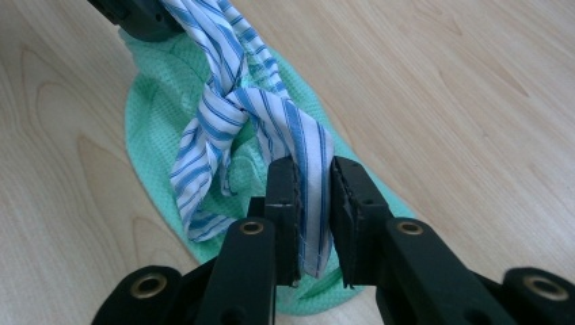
Is it the case that pixel (x=132, y=22) is closer to the camera than the green cloth located at (x=160, y=102)? Yes or no?
Answer: Yes.
Is it the case that the knot located at (x=233, y=95) is closer to the camera than pixel (x=54, y=309)? Yes or no?
Answer: Yes.
Is it the case that pixel (x=364, y=175) is closer to the camera than pixel (x=121, y=247)? Yes or no?
Answer: Yes.
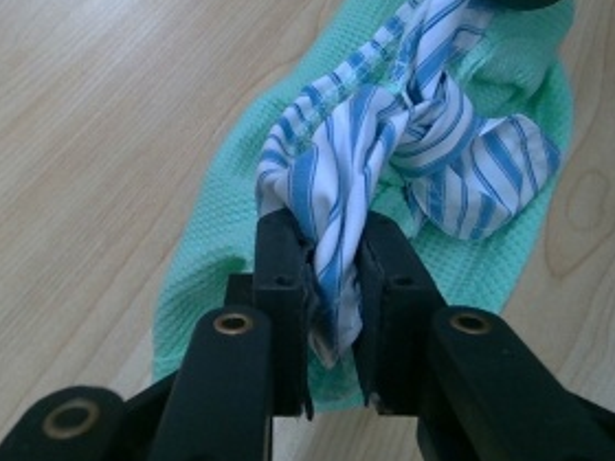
Is it the case that the knot located at (x=422, y=141) is closer to the camera than pixel (x=88, y=286)? Yes or no?
Answer: Yes.
Is it the case that pixel (x=383, y=446) is closer to the camera than pixel (x=25, y=266)? Yes or no?
Answer: Yes.
Is it the case that pixel (x=499, y=266) is closer to the camera than pixel (x=361, y=161)? Yes or no?
Answer: No.
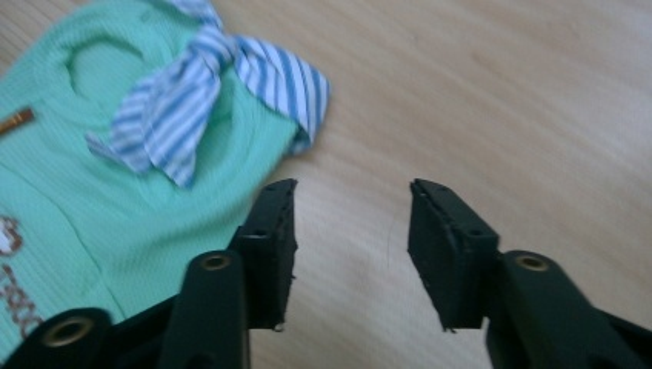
Is it the case that pixel (x=254, y=128) is closer to the camera than pixel (x=479, y=288)? Yes or no?
Answer: No.
Is it the case that pixel (x=412, y=246) is closer to the camera than the garment located at (x=116, y=154)? Yes or no?
Answer: Yes.
Is it the case that pixel (x=383, y=108) is closer to the camera than pixel (x=538, y=348)? Yes or no?
Answer: No.
